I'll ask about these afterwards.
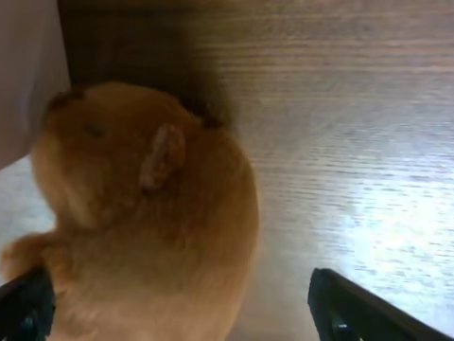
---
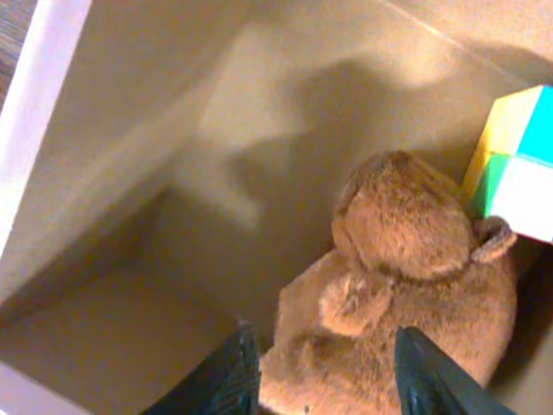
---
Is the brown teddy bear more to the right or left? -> right
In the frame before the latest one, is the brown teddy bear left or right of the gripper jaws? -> left
